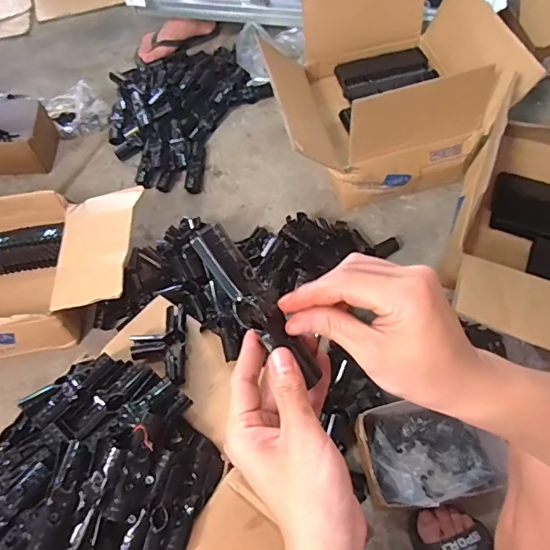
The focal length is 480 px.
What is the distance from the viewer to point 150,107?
112.2 centimetres

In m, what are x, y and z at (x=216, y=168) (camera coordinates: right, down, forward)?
(-0.133, -0.238, 1.096)

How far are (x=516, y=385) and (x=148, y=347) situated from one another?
534mm

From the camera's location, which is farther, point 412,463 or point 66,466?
point 412,463

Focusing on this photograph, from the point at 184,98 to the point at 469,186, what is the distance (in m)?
0.67

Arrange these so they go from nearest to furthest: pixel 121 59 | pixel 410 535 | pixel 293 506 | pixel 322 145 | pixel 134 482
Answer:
pixel 293 506 → pixel 134 482 → pixel 410 535 → pixel 322 145 → pixel 121 59

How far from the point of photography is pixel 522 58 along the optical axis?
2.836ft

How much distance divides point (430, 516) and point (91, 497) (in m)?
0.49

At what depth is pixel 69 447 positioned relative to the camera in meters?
0.60

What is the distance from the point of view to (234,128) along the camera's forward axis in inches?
45.41

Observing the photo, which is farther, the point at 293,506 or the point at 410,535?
the point at 410,535

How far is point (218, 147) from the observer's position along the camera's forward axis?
44.29 inches

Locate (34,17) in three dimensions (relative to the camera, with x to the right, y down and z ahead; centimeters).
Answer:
(-67.5, -71.8, 137.8)

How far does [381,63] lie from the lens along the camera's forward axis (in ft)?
3.60

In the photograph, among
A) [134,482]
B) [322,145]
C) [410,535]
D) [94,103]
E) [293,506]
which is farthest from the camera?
[94,103]

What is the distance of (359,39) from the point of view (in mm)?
1064

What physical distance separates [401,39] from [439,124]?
11.07 inches

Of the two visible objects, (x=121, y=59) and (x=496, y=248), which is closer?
(x=496, y=248)

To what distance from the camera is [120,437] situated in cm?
60.0

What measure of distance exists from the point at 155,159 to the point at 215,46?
435 mm

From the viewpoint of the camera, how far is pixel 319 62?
107.4 cm

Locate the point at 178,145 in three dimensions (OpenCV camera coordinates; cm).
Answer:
(-21.4, -28.6, 107.8)

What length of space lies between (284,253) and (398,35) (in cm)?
58.3
